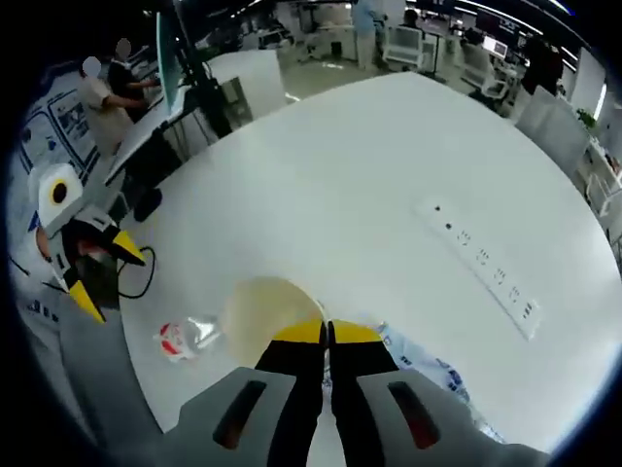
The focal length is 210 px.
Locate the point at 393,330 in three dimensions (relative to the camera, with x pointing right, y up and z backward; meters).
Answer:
(0.074, -0.109, -0.188)

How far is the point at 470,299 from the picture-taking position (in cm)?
20.6

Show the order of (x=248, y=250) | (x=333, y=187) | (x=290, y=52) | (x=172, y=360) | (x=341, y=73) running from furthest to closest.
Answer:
(x=290, y=52) → (x=341, y=73) → (x=333, y=187) → (x=248, y=250) → (x=172, y=360)

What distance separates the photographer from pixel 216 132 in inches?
20.63

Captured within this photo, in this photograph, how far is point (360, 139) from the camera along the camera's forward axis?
38.4cm

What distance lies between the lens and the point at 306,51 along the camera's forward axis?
3120 mm

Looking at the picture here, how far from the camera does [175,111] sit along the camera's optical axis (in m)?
0.301

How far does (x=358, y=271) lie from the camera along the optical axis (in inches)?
9.82

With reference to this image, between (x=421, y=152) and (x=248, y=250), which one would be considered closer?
(x=248, y=250)

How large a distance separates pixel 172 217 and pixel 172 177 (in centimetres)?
15.0

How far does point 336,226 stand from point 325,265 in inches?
2.33

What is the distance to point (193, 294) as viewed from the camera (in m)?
0.253

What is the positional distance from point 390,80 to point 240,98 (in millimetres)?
1512

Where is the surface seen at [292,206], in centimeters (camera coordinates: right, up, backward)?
(-4.7, 3.0, -31.4)

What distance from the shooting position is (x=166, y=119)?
0.293m

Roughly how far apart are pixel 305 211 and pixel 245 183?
0.457 feet

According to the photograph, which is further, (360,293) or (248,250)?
(248,250)
